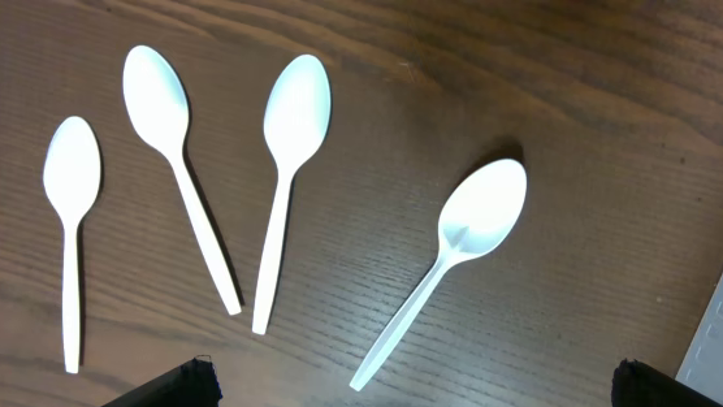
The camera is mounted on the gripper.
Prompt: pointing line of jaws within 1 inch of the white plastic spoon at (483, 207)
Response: No.

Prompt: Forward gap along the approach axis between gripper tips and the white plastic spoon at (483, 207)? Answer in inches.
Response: 5.6 inches along the approach axis.

